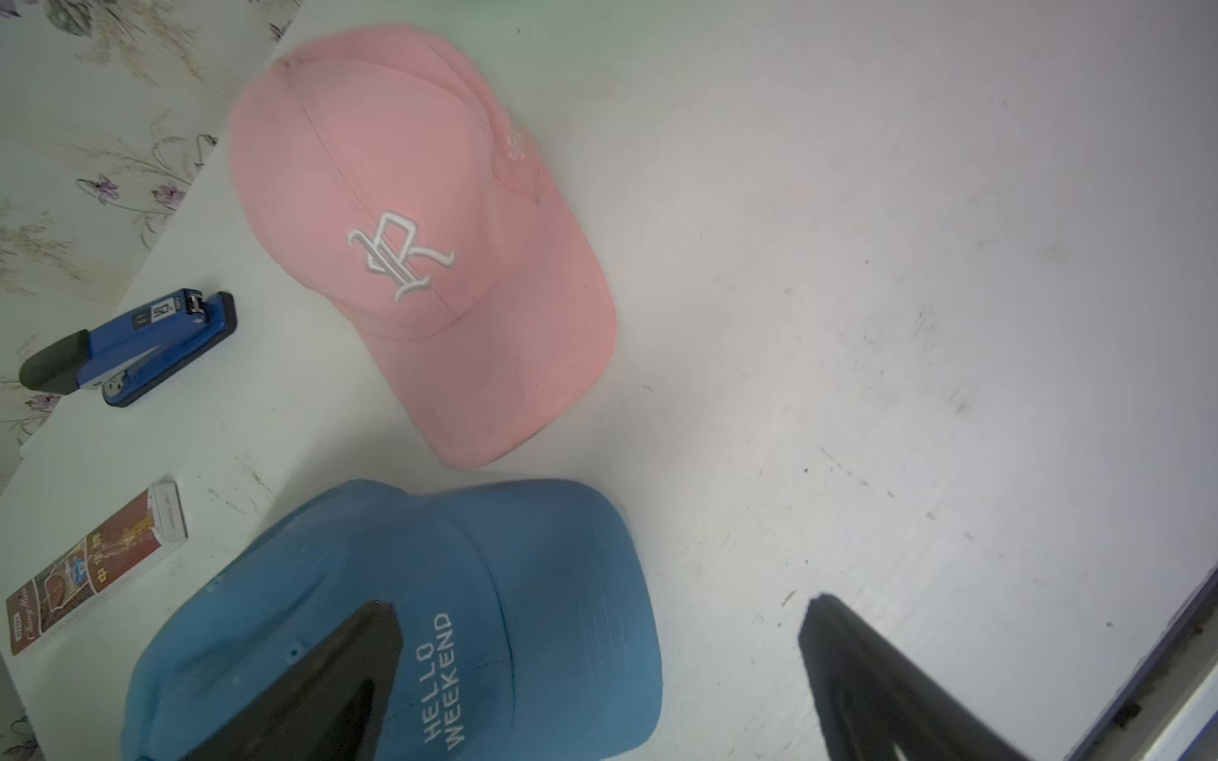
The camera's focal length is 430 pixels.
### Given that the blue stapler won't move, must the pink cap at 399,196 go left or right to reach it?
Left

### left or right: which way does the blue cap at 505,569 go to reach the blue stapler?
Left

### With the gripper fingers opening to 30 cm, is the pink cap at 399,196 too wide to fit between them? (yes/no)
No

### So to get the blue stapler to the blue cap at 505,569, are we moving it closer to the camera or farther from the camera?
Closer

